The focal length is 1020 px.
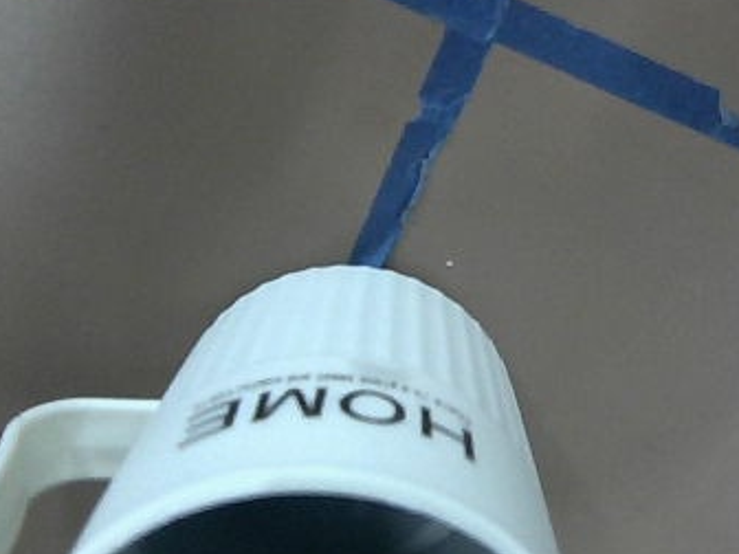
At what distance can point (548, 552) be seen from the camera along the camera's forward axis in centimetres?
15.1

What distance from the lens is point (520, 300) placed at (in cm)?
22.8

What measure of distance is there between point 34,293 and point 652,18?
14.6cm

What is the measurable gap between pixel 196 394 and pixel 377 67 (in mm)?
79

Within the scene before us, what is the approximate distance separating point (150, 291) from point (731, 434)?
138 millimetres

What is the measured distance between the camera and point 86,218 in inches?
8.94

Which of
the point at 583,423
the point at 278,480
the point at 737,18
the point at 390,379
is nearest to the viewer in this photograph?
the point at 278,480

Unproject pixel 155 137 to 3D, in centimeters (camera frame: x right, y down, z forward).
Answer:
(-4.5, -2.9, 22.0)

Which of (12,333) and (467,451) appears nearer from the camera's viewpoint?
(467,451)

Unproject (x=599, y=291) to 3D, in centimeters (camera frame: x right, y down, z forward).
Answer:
(5.2, 0.3, 22.6)

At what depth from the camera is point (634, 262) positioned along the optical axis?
0.731 ft

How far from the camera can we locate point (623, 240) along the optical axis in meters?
0.221

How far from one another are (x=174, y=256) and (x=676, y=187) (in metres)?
0.111

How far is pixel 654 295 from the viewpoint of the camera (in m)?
0.225

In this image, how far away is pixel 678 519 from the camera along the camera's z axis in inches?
9.59

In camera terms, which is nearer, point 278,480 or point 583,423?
point 278,480

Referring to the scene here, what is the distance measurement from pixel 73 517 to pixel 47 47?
11.0cm

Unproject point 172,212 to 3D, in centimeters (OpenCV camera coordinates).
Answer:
(-4.2, -1.4, 22.6)

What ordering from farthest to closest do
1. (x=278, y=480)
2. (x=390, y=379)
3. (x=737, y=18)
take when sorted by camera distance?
(x=737, y=18) → (x=390, y=379) → (x=278, y=480)

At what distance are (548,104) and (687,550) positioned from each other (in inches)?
4.59

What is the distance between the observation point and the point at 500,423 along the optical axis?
182 millimetres

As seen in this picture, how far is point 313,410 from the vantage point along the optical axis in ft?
0.510

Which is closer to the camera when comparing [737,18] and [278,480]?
[278,480]
